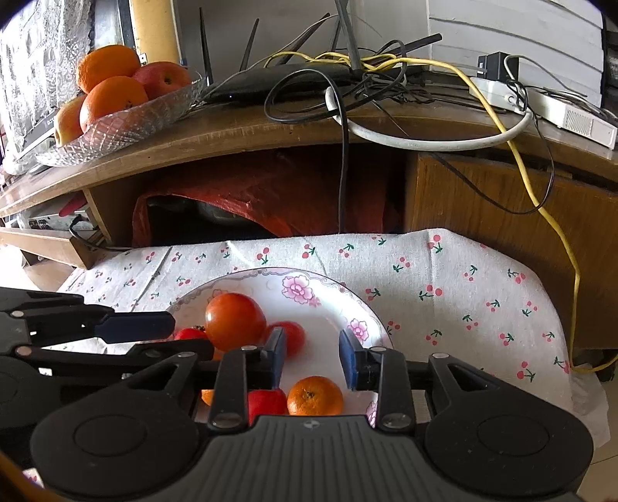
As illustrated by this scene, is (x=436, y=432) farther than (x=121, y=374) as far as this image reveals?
No

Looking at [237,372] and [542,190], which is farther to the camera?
[542,190]

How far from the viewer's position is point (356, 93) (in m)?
0.213

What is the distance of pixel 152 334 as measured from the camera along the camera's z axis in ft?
0.520

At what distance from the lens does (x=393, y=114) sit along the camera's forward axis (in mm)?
193

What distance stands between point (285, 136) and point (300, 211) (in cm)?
12.4

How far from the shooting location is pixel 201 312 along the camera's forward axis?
0.711 feet

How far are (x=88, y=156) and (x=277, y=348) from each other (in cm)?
31.4

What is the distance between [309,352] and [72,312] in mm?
156

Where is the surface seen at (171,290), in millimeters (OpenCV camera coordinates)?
(-144, 23, 273)

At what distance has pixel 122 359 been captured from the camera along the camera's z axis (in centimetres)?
9.9

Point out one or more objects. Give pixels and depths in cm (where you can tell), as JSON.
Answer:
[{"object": "mandarin", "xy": [314, 395], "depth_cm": 14.8}, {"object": "small red tomato", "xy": [291, 335]}, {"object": "plate", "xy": [363, 305], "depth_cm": 18.7}, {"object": "router", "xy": [277, 81]}]

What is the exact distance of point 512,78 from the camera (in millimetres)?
206

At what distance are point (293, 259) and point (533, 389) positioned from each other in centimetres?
22.9

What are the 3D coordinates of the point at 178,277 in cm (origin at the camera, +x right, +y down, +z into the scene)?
(-14.3, 1.0, 28.7)

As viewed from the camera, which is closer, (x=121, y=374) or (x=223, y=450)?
(x=223, y=450)

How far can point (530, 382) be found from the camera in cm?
14.7

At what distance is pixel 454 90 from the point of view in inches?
13.82
